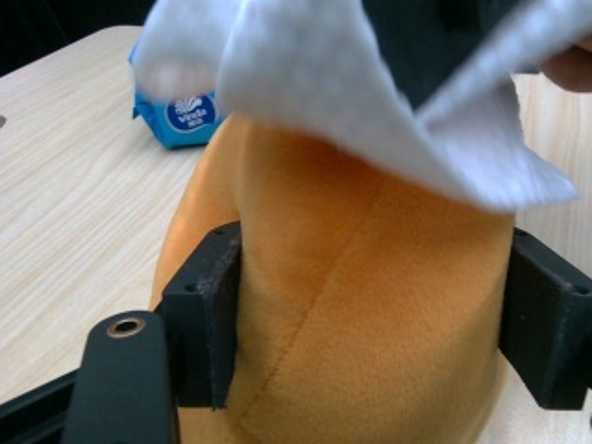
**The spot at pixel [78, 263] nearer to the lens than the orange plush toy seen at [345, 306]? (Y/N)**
N.

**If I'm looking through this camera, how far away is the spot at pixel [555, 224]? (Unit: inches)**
Maybe 8.1 in.

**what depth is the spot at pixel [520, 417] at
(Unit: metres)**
The camera is 0.142 m from the spot at pixel [520, 417].

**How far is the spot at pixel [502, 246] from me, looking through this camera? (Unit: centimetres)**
It's 7.1 cm away.

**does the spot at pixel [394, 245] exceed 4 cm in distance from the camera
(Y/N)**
Y.

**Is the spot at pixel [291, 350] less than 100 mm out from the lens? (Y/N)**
Y.

